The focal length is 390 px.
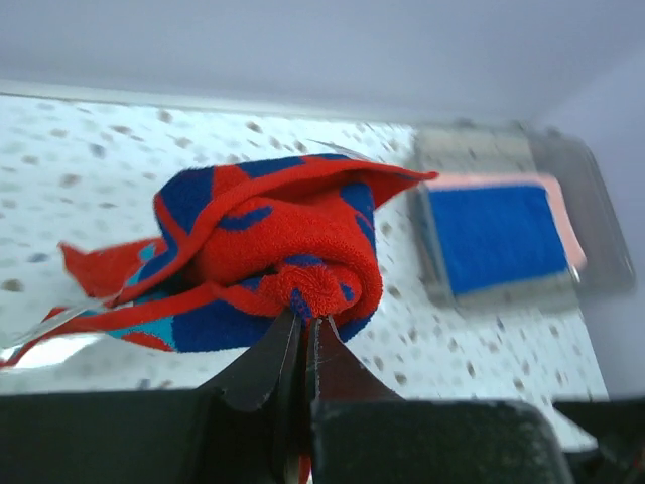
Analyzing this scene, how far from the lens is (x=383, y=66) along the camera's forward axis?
59.4 centimetres

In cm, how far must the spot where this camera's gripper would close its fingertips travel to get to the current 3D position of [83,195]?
46.3

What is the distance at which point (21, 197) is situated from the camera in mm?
465

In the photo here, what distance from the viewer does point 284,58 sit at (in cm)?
54.9

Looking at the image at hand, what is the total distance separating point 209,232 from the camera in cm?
14.8

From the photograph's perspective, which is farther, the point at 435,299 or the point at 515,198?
the point at 515,198

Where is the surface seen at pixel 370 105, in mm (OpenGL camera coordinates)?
(73, 246, -690)

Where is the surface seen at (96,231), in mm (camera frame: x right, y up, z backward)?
(-289, 17, -483)

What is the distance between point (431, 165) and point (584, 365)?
0.463 meters

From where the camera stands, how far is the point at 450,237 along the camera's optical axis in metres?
0.636

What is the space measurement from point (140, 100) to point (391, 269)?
0.448m

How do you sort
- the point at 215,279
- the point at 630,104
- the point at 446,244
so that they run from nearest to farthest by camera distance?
the point at 215,279 < the point at 446,244 < the point at 630,104

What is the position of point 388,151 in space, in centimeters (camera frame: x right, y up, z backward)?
(10.5, 16.6, -69.6)

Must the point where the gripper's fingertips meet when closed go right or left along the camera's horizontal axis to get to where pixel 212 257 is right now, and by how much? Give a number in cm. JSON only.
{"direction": "left", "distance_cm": 3.6}

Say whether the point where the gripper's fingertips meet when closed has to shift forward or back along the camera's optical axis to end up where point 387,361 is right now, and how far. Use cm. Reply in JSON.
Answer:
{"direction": "forward", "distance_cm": 42.6}

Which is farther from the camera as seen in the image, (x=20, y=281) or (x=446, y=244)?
(x=446, y=244)

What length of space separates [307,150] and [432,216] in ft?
0.744

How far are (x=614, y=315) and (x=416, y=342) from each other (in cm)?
42.3

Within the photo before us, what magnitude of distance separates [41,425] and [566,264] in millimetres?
828

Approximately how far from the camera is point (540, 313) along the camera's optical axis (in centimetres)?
71.4

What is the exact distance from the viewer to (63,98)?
0.520m

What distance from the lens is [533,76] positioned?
680 mm

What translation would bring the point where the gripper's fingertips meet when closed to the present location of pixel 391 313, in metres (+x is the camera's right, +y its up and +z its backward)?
(0.104, -0.079, -0.453)

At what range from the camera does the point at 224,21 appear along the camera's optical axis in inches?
18.62

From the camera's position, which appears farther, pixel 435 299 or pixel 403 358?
pixel 435 299

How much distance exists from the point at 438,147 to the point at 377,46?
0.821ft

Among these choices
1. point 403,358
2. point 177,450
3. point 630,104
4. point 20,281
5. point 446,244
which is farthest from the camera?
point 630,104
